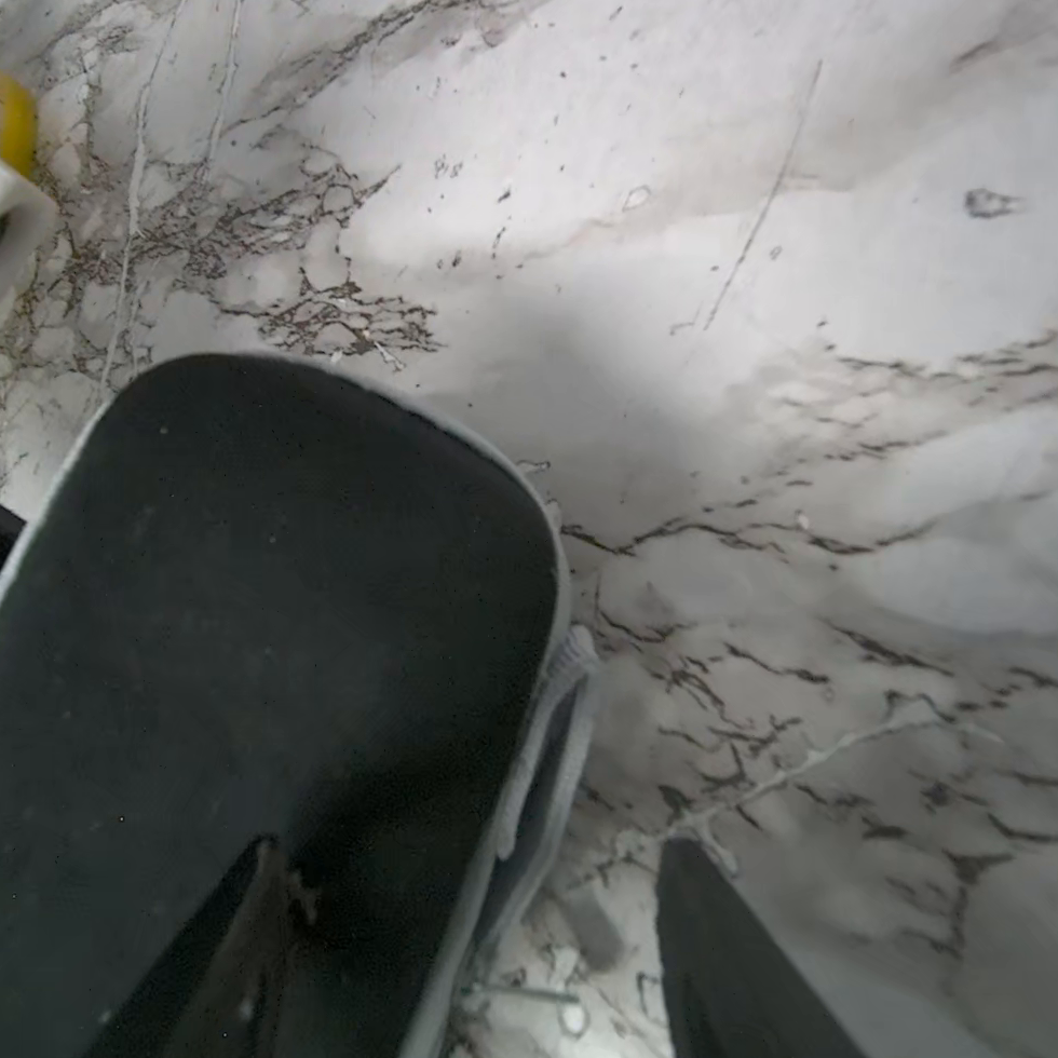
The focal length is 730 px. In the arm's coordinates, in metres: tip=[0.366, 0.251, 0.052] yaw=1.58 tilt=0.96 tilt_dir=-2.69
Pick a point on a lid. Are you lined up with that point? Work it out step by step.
Lid: pixel (254, 633)
Spot straight below the gripper: (482, 888)
Error right in the picture ≈ -0.019 m
Error up in the picture ≈ 0.029 m
Picture right, in the arm's axes = (cos(yaw), sin(yaw)) = (cos(1.58), sin(1.58)) = (-0.009, 1.000)
Picture up, in the arm's axes = (-sin(yaw), cos(yaw)) = (-1.000, -0.009)
Move = error right × picture right + error up × picture up = -0.019 × (-0.009, 1.000) + 0.029 × (-1.000, -0.009) = (-0.029, -0.019) m
Target = tip + move = (0.366, 0.251) + (-0.029, -0.019) = (0.337, 0.232) m
Distance to move = √((-0.029)² + (-0.019)²) = 0.035 m
Lined up (within 0.02 m)? 0.035 ≥ 0.02, so no
